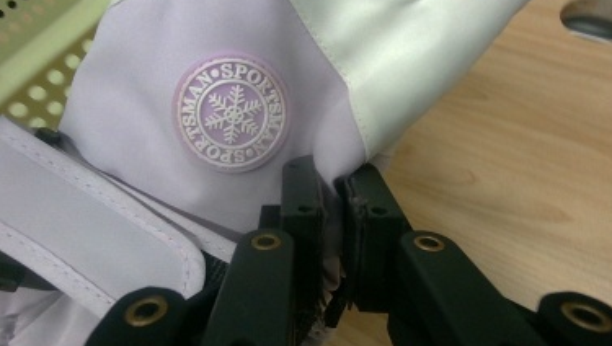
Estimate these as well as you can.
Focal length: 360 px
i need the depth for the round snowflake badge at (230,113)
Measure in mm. 93 millimeters
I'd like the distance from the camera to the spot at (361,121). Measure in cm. 9.7 centimeters
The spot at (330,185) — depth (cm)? 10.4 centimeters
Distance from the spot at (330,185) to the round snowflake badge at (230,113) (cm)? 3.5 centimeters
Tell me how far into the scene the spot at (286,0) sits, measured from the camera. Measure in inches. 3.5 inches
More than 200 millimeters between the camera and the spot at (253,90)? No
